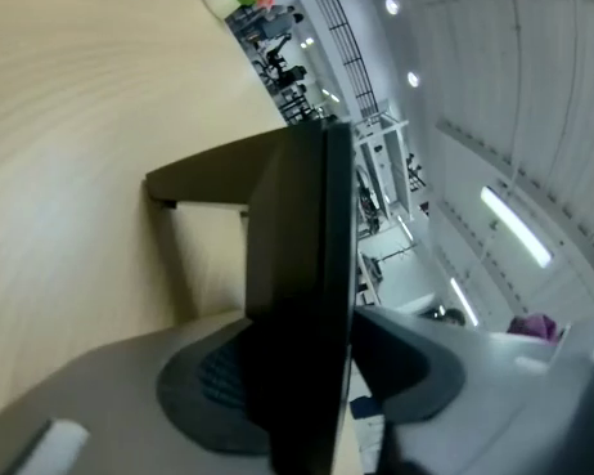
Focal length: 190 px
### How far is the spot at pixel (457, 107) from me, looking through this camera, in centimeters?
Roughly 175.8 centimeters

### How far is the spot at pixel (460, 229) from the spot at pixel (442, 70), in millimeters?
Roughly 2704 millimeters

